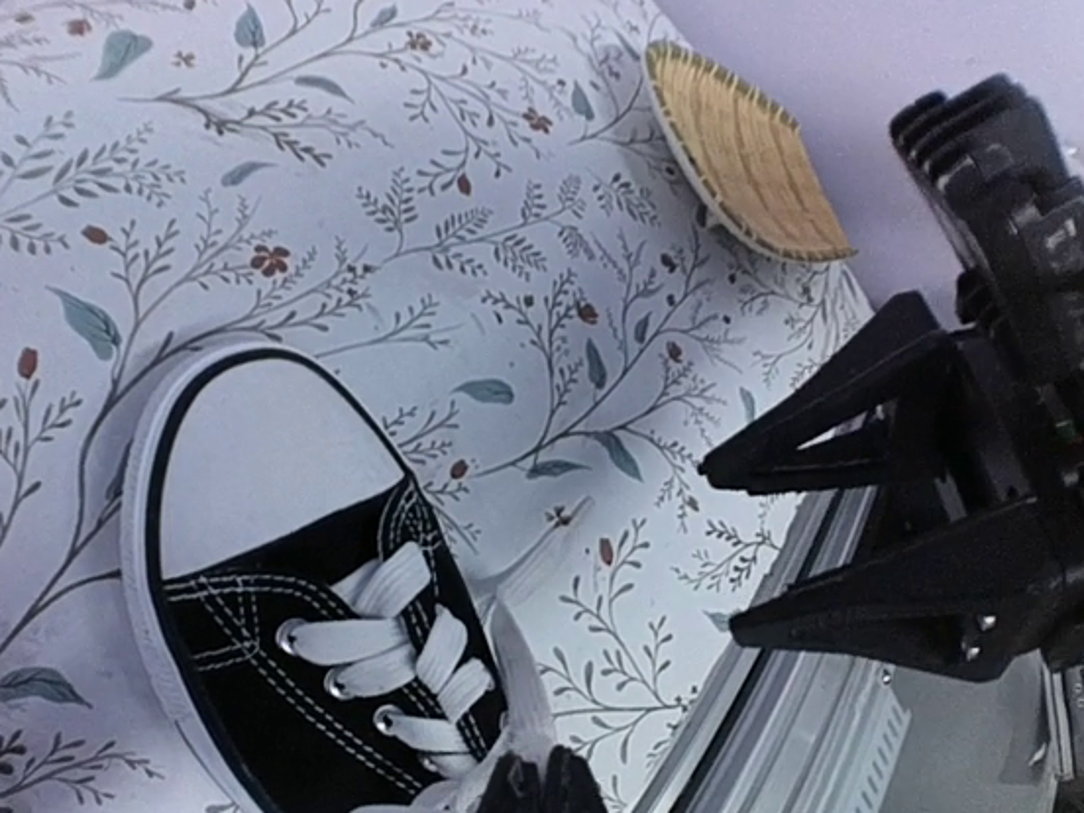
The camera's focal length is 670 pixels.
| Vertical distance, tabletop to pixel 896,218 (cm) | 4.8 |
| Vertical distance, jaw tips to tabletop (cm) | 11.1 |
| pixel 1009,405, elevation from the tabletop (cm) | 16.4 |
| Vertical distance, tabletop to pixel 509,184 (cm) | 0.0 |
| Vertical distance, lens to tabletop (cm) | 19.8 |
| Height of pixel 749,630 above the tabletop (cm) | 9.6 |
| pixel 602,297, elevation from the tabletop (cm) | 0.0 |
